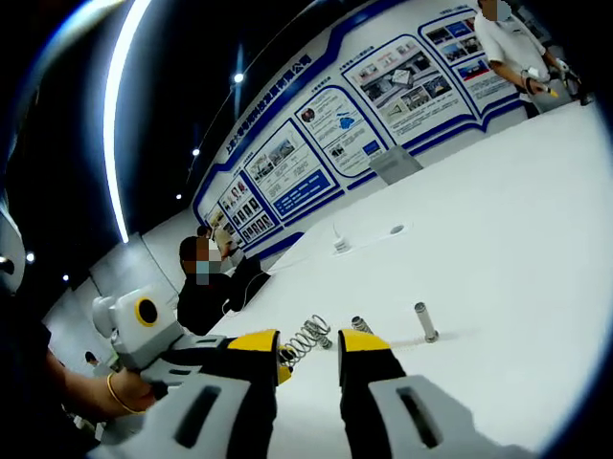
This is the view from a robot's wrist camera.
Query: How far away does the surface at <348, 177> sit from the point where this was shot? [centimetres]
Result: Roughly 229.9 centimetres.
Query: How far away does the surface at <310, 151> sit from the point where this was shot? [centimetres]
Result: Somewhere near 233.1 centimetres.
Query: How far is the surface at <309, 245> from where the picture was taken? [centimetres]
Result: 92.6 centimetres.
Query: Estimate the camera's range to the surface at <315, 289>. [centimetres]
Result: 49.1 centimetres or so.
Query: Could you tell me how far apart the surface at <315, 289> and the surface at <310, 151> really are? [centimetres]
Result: About 218.7 centimetres.
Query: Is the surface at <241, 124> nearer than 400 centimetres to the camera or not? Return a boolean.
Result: true
